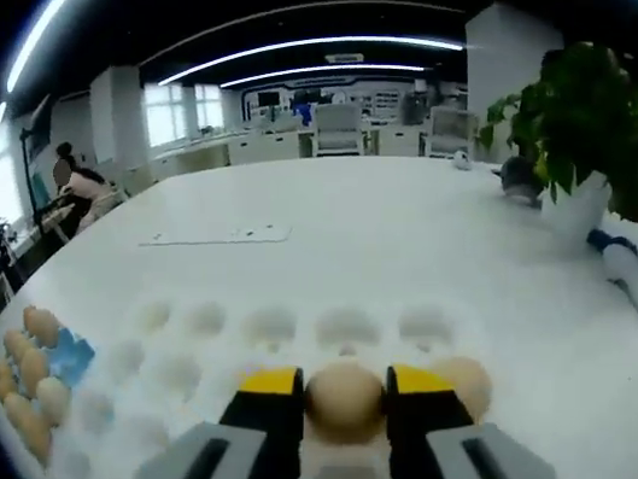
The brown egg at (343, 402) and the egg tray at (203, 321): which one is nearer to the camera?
The brown egg.

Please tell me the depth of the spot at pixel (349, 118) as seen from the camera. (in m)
2.14 m.

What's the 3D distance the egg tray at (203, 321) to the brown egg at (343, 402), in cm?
16 cm.

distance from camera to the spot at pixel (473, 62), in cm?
227 cm.

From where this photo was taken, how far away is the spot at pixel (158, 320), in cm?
21 cm.

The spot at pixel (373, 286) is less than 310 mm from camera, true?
Yes.

